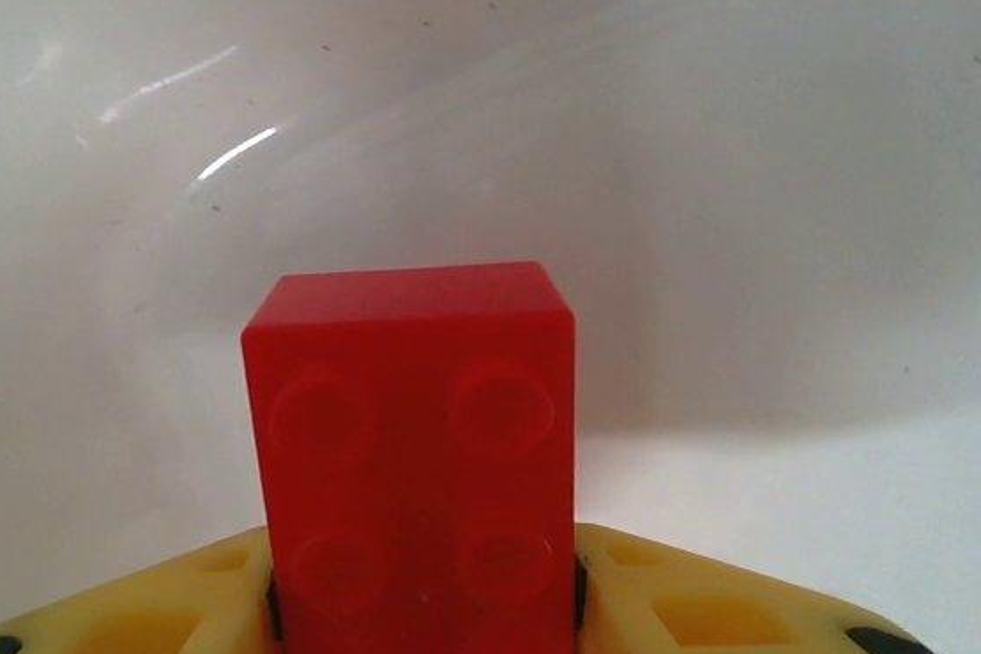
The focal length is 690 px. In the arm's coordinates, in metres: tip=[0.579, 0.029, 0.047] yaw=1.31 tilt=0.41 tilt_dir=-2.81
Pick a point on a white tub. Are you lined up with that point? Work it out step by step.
White tub: pixel (699, 135)
Where the gripper would land: (429, 555)
Gap right in the image ≈ 0.037 m
Gap up in the image ≈ 0.056 m
Image right, in the arm's axes = (cos(yaw), sin(yaw)) = (cos(1.31), sin(1.31)) = (0.258, 0.966)
Image up, in the arm's axes = (-sin(yaw), cos(yaw)) = (-0.966, 0.258)
Move = gap right × image right + gap up × image up = 0.037 × (0.258, 0.966) + 0.056 × (-0.966, 0.258) = (-0.045, 0.050) m
Goal = tip + move = (0.579, 0.029) + (-0.045, 0.050) = (0.534, 0.079) m
Length of the move = √((-0.045)² + 0.050²) = 0.067 m
Lined up (within 0.02 m)? 0.067 ≥ 0.02, so no
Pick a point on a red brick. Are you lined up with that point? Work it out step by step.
Red brick: pixel (416, 435)
Where the gripper would land: (429, 555)
Gap right in the image ≈ 0.003 m
Gap up in the image ≈ 0.023 m
Image right, in the arm's axes = (cos(yaw), sin(yaw)) = (cos(1.31), sin(1.31)) = (0.258, 0.966)
Image up, in the arm's axes = (-sin(yaw), cos(yaw)) = (-0.966, 0.258)
Move = gap right × image right + gap up × image up = 0.003 × (0.258, 0.966) + 0.023 × (-0.966, 0.258) = (-0.021, 0.009) m
Goal = tip + move = (0.579, 0.029) + (-0.021, 0.009) = (0.558, 0.038) m
Length of the move = √((-0.021)² + 0.009²) = 0.023 m
Lined up (within 0.02 m)? 0.023 ≥ 0.02, so no
